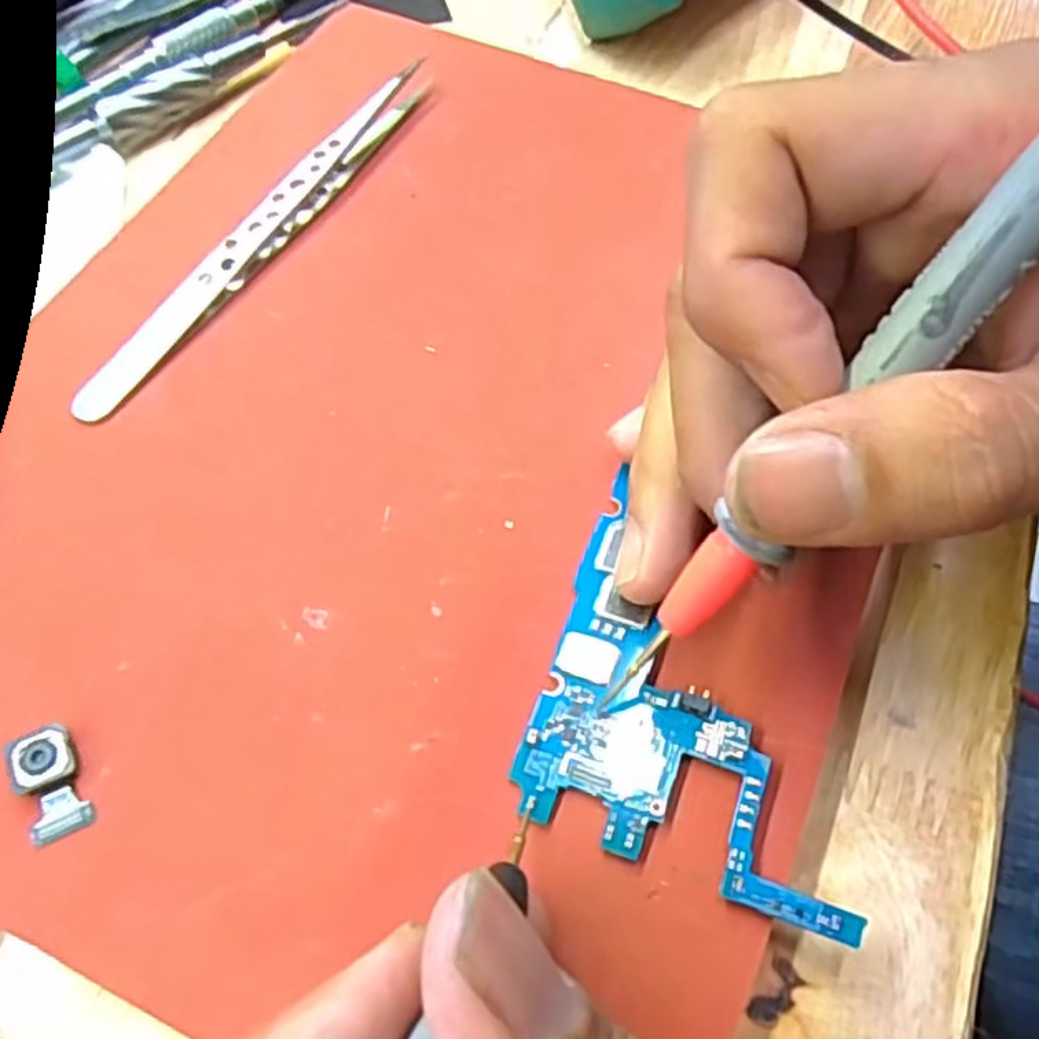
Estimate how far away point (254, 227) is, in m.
0.21
